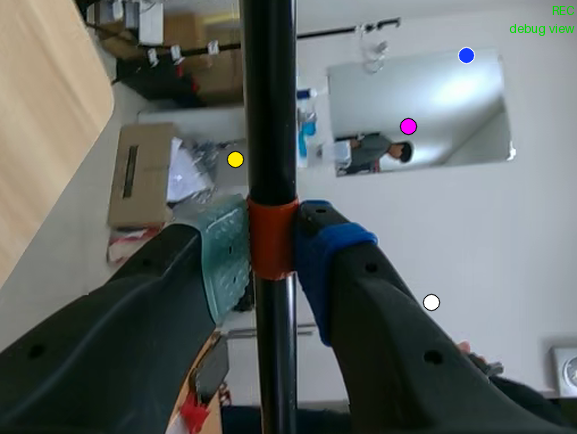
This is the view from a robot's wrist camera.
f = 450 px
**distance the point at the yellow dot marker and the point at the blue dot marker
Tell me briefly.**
1.30 meters or so.

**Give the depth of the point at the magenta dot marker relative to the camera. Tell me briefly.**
2.23 meters, roughly.

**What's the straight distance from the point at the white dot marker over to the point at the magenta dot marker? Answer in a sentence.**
The distance is about 0.88 meters.

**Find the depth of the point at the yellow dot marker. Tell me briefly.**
Around 2.33 meters.

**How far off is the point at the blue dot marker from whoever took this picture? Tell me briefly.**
Looks like 2.19 meters.

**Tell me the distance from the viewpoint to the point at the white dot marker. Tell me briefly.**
Depth: 2.13 meters.

